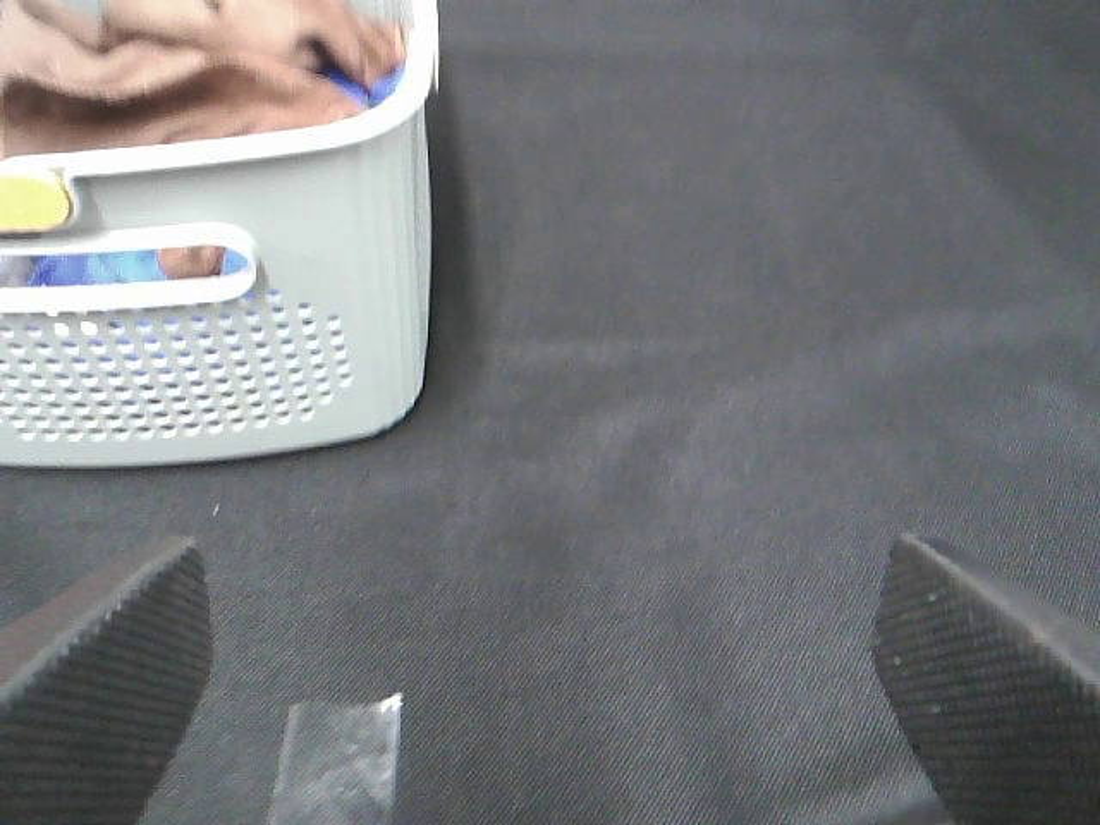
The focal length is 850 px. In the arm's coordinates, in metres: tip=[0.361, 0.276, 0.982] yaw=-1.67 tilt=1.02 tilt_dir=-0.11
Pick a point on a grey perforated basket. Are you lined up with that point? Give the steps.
Grey perforated basket: at (224, 361)
Where the gripper would land if lowered straight down: below the picture
Gap right in the picture ~ -0.129 m
Gap up in the picture ~ 0.174 m
Picture right, in the arm's axes = (cos(yaw), sin(yaw)) = (cos(-1.67), sin(-1.67)) = (-0.099, -0.995)
Picture up, in the arm's axes = (-sin(yaw), cos(yaw)) = (0.995, -0.099)
Move = gap right * picture right + gap up * picture up = -0.129 * (-0.099, -0.995) + 0.174 * (0.995, -0.099) = (0.186, 0.111) m
Goal = tip + move = (0.361, 0.276) + (0.186, 0.111) = (0.547, 0.387) m
Distance to move = sqrt(0.186**2 + 0.111**2) = 0.217 m
Lined up (within 0.02 m)? 0.217 >= 0.02, so no
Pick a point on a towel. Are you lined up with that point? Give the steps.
Towel: at (189, 69)
Where the gripper would land if lowered straight down: below the picture
Gap right in the picture ~ -0.177 m
Gap up in the picture ~ 0.345 m
Picture right, in the arm's axes = (cos(yaw), sin(yaw)) = (cos(-1.67), sin(-1.67)) = (-0.099, -0.995)
Picture up, in the arm's axes = (-sin(yaw), cos(yaw)) = (0.995, -0.099)
Move = gap right * picture right + gap up * picture up = -0.177 * (-0.099, -0.995) + 0.345 * (0.995, -0.099) = (0.361, 0.142) m
Goal = tip + move = (0.361, 0.276) + (0.361, 0.142) = (0.722, 0.418) m
Distance to move = sqrt(0.361**2 + 0.142**2) = 0.388 m
Lined up (within 0.02 m)? 0.388 >= 0.02, so no
